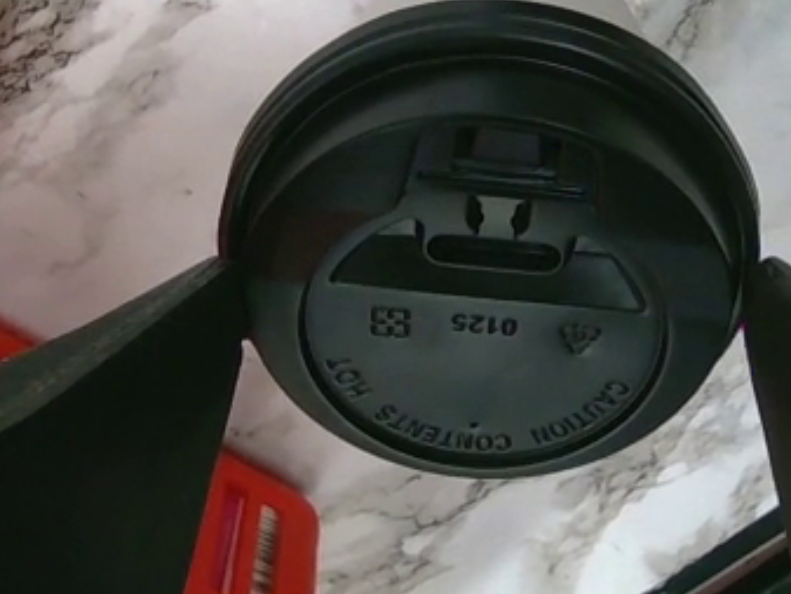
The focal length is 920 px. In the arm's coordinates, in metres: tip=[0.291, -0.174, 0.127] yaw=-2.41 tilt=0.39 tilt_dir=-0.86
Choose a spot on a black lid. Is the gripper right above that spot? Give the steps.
Black lid: at (491, 203)
Spot straight below the gripper: (492, 277)
Gap right in the image ≈ 0.001 m
Gap up in the image ≈ 0.019 m
Image right, in the arm's axes = (cos(yaw), sin(yaw)) = (cos(-2.41), sin(-2.41)) = (-0.744, -0.668)
Image up, in the arm's axes = (-sin(yaw), cos(yaw)) = (0.668, -0.744)
Move = gap right × image right + gap up × image up = 0.001 × (-0.744, -0.668) + 0.019 × (0.668, -0.744) = (0.012, -0.015) m
New position = tip + move = (0.291, -0.174) + (0.012, -0.015) = (0.303, -0.189) m
Length of the move = √(0.012² + (-0.015)²) = 0.019 m
Lined up (within 0.02 m)? 0.019 < 0.02, so yes
